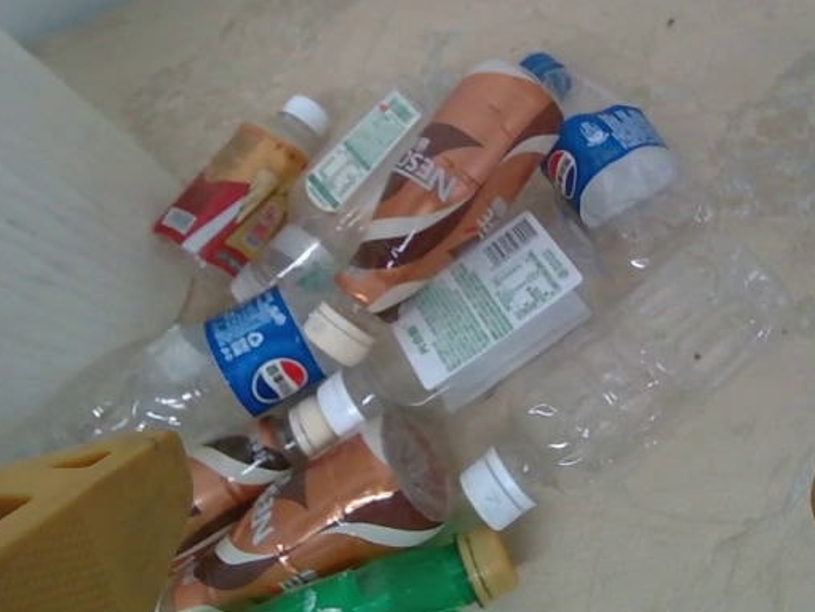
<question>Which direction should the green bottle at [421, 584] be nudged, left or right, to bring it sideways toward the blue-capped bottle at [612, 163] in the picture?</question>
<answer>Right.</answer>
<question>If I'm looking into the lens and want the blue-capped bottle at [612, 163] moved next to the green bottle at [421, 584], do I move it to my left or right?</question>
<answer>Right.</answer>
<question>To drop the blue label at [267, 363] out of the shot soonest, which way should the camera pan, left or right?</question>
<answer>Right.</answer>
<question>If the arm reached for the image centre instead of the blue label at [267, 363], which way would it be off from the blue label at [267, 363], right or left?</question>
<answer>Right.</answer>
